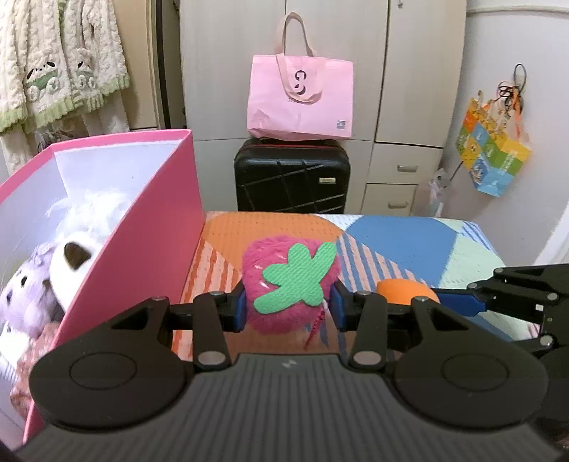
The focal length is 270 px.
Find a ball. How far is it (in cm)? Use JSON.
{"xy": [402, 291], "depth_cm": 15.8}
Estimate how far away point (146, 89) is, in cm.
87.2
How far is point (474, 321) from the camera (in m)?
0.192
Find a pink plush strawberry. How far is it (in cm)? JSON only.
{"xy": [276, 255], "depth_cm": 14.0}
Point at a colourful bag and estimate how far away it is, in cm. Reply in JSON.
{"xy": [494, 152], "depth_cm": 55.6}
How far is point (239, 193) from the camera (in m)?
0.809
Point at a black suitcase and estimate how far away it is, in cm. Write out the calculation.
Position in the image: (292, 177)
Opposite edges: (234, 173), (350, 177)
Size in pixels = sqrt((350 - 234)**2 + (177 - 173)**2) = 116 px
Actual size ~ 34.9 cm
Distance from the camera = focal length * actual size / size in pixels = 270 * 34.9 / 116 = 81.2 cm
